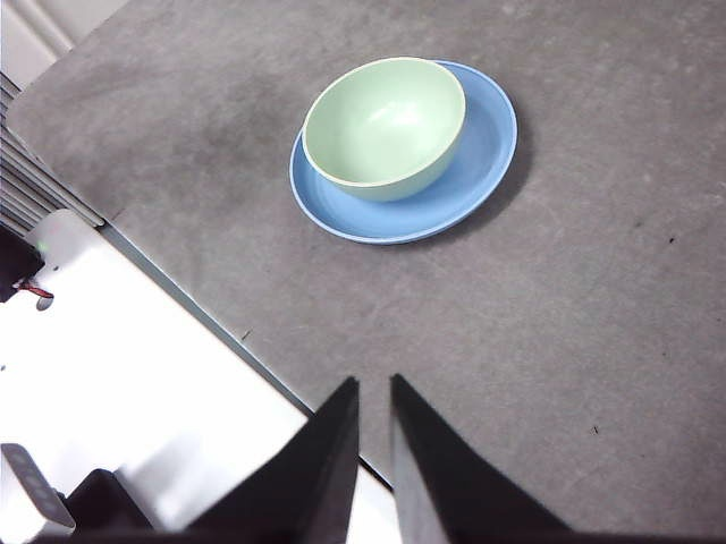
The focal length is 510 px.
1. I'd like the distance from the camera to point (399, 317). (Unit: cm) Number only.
38.9
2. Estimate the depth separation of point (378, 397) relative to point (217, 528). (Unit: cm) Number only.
29.8
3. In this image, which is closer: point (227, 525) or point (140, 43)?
point (227, 525)
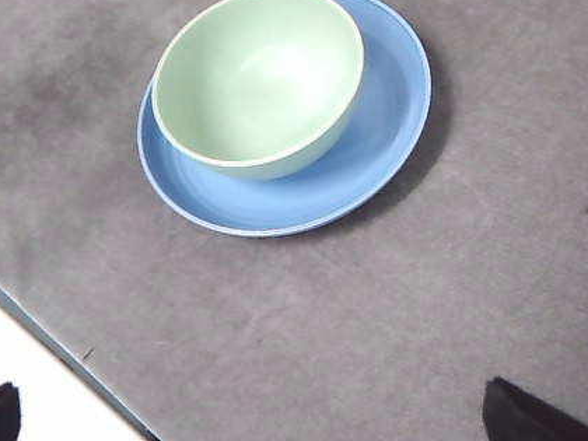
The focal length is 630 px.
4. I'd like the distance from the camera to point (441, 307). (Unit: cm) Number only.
36.1
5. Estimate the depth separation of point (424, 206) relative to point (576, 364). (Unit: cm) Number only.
5.7
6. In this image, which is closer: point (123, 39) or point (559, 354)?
point (559, 354)
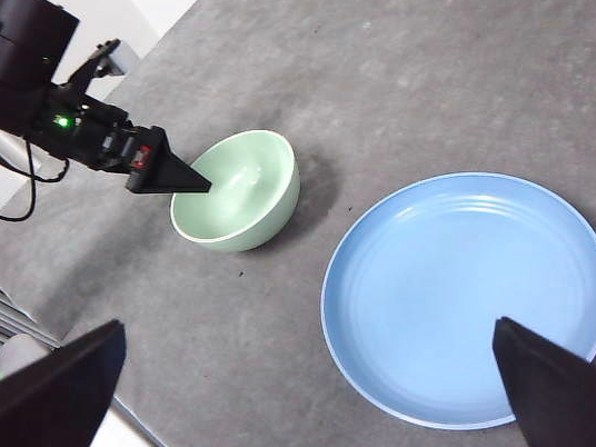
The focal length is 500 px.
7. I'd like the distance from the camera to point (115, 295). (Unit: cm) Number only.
53.8
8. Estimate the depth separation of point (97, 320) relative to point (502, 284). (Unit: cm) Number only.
16.8
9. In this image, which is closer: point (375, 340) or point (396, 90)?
point (375, 340)
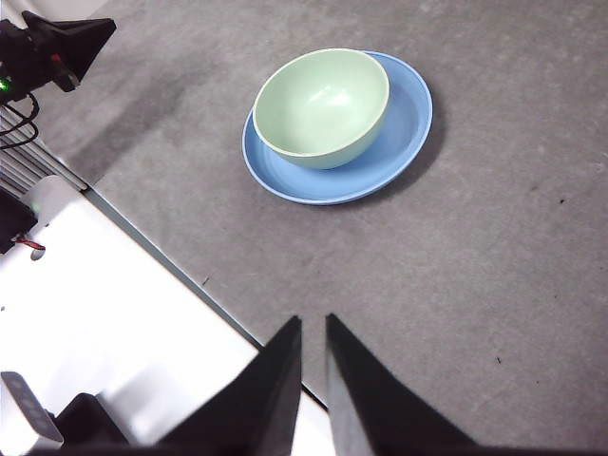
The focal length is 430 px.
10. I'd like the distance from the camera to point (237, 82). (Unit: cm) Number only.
54.5
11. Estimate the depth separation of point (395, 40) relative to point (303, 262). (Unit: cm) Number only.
10.8
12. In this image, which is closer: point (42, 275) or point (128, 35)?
point (42, 275)
